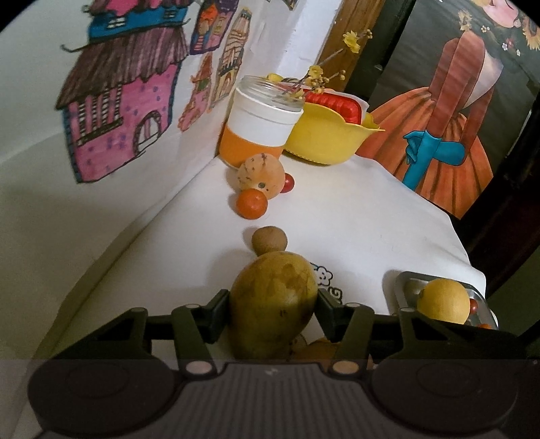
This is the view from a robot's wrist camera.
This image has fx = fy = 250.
**Question:** Considering the gripper fingers open to 10 millimetres, is the orange tomato @ [252, 203] too wide to fit between them?
**Answer:** Yes.

**Question:** The spot occupied by the metal tray @ [409, 284] is where the spotted peach-coloured fruit @ [261, 173] needs to end up; what move in the camera's left/right, up/down and forward/back directions gets it there?
**Answer:** 161 millimetres to the right, then 114 millimetres down, then 3 millimetres forward.

**Question:** If the robot picked up the yellow fruit @ [443, 299], which horizontal direction would it need to carry it to reach the spotted peach-coloured fruit @ [261, 173]?
**Answer:** Left.

**Question:** The location of the metal tray @ [409, 284]: how do I move the orange tomato @ [252, 203] there, using the camera's left/right, up/down and forward/back?
**Answer:** 169 millimetres to the right, then 83 millimetres down, then 10 millimetres forward.

